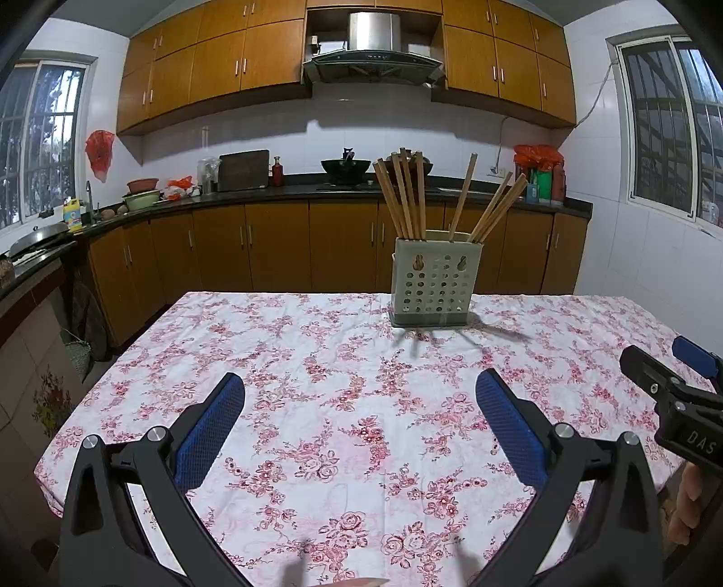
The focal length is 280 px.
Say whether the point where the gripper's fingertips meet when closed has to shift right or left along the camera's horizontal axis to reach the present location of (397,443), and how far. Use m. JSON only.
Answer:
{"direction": "right", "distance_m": 0.036}

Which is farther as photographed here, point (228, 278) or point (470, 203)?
point (228, 278)

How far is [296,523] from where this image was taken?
0.160 meters

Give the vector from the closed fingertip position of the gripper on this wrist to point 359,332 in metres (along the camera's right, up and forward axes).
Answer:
(-0.001, -0.026, 0.299)

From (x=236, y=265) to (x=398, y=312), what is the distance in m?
1.440

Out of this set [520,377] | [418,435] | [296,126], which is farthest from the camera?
[296,126]

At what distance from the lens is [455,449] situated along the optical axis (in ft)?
0.753

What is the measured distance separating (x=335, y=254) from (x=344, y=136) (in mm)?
952

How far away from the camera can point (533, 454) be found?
6.1 centimetres

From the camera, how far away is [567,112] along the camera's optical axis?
1333 millimetres

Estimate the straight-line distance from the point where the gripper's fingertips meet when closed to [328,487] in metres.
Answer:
0.149

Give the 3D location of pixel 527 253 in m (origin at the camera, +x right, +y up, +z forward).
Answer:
(1.095, 0.261, 1.591)

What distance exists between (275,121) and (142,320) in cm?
172.2

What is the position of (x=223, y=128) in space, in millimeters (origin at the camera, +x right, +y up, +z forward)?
(-1090, 1310, 1737)

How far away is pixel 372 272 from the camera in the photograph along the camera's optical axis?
5.377 feet

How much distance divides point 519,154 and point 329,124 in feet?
4.935

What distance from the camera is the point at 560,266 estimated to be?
1625 mm

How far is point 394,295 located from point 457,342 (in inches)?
4.86

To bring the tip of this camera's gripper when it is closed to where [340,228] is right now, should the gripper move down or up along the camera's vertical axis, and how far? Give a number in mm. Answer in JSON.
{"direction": "up", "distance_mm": 398}

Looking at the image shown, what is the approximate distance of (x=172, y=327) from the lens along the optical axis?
0.411m

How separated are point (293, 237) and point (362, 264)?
0.430 meters

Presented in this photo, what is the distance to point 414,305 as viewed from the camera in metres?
0.433

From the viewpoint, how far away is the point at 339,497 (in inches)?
7.33

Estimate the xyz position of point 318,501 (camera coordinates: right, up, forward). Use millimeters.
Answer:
(-35, -172, 181)

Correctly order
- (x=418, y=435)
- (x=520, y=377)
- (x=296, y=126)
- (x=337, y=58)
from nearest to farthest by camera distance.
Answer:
(x=418, y=435)
(x=520, y=377)
(x=337, y=58)
(x=296, y=126)

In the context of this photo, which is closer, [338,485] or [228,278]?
[338,485]
